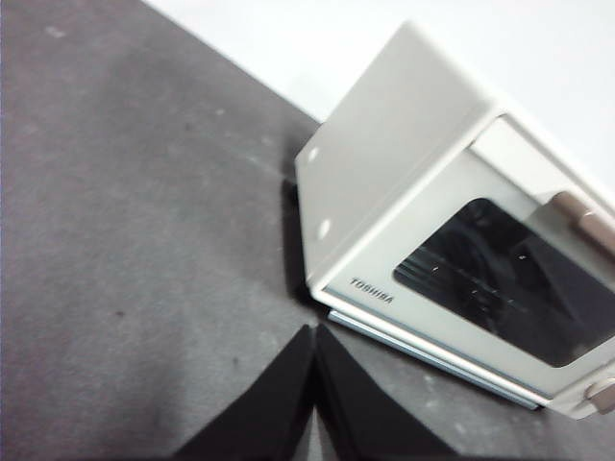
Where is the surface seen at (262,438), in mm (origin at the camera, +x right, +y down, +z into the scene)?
(-8, 34, 71)

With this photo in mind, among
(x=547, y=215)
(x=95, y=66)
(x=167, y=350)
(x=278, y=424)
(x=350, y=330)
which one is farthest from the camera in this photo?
(x=95, y=66)

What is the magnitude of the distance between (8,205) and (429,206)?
0.811ft

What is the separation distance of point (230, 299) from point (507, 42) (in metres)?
0.605

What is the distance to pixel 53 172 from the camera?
0.923 feet

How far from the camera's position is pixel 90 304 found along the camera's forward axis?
0.764 feet

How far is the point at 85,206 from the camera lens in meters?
0.278

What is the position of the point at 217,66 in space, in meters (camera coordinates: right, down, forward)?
(-0.135, -0.229, 0.610)

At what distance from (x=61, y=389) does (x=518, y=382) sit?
0.394 m

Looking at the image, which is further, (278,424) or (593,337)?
(593,337)

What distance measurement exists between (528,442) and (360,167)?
31.9 centimetres

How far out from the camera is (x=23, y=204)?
0.819 feet

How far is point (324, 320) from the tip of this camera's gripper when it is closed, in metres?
0.235

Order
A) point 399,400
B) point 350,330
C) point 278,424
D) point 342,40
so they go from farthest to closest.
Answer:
point 342,40 > point 350,330 > point 399,400 > point 278,424

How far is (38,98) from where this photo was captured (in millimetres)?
323

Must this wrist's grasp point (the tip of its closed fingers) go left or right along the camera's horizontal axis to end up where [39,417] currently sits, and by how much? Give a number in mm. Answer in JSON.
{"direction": "left", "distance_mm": 115}

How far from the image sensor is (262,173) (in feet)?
1.541

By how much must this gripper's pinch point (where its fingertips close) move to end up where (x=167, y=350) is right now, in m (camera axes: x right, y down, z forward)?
(-0.083, 0.037, 0.120)

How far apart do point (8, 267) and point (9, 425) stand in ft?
0.266

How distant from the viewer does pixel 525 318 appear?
365 mm

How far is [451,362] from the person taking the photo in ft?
1.281

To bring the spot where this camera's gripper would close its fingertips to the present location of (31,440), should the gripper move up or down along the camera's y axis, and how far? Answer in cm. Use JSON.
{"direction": "down", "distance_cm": 5.4}

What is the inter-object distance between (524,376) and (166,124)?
415 mm

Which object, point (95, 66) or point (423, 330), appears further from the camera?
point (95, 66)

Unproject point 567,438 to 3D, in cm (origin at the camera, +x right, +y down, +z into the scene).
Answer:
(28.2, 23.2, 48.8)

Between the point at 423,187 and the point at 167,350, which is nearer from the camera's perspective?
the point at 167,350

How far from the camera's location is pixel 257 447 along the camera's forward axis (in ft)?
0.226
